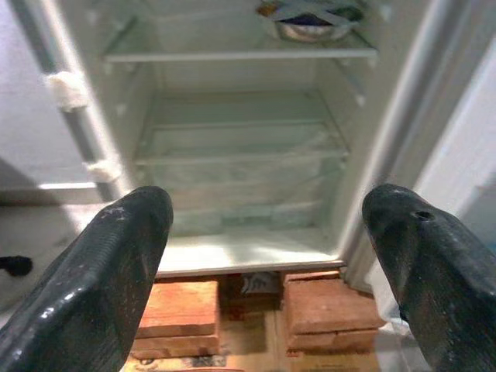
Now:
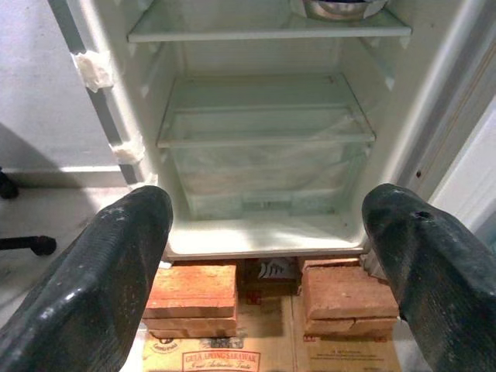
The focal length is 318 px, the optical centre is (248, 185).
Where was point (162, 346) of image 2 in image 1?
[142, 367]
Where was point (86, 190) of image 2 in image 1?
[65, 207]
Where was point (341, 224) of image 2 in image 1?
[321, 237]
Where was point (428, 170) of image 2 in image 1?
[399, 183]
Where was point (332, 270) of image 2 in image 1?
[312, 283]
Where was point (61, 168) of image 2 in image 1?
[39, 185]
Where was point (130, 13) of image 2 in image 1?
[106, 34]
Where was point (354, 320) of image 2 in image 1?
[336, 333]
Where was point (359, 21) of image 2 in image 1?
[329, 43]
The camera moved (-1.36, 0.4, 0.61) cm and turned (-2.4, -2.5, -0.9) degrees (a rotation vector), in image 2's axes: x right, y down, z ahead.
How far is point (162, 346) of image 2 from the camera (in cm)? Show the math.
In image 1: (142, 367)
Lens distortion: small
With the camera's turn undone = (142, 367) rotated by (2.4, 2.5, 0.9) degrees = (157, 346)
Parallax in x = 157 − 162 = -5 px, too small to triangulate
Estimated depth ≈ 74.8 cm
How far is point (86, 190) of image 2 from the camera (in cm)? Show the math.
In image 1: (65, 207)
Lens distortion: small
With the camera's turn undone = (65, 207) rotated by (2.4, 2.5, 0.9) degrees = (83, 191)
Parallax in x = 83 − 86 = -3 px, too small to triangulate
Estimated depth ≈ 106.5 cm
